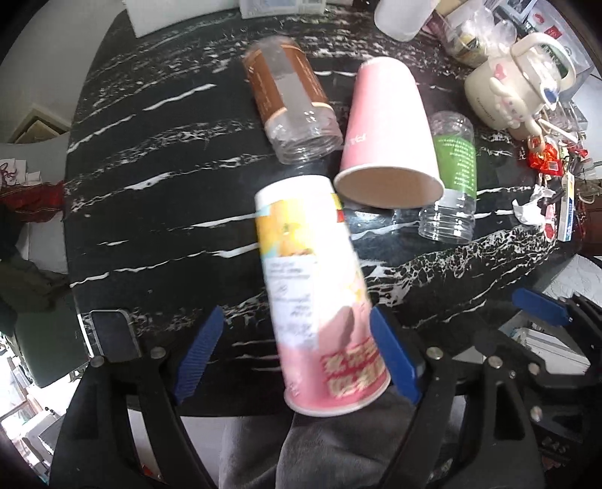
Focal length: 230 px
Which side of the image has the phone in it, right or left?
left

Sweeping your gaze from the left side of the picture, which of the green label at x=456, y=155 or the cartoon-printed paper cup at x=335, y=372 would you notice later?
the green label

Suppose the cartoon-printed paper cup were placed in the phone's spot. Would it appear larger in the camera image than it does now?
no

If the brown label at x=268, y=99 were knocked directly away from the phone, would it slide toward the right or left edge of the picture?
right

If the camera fired its flash, would the phone catch less of that light than the cartoon-printed paper cup?
yes

To start with the leftmost of the two items in the image, which should the arm pick up, the green label at x=456, y=155 or the brown label at x=268, y=99?
the brown label

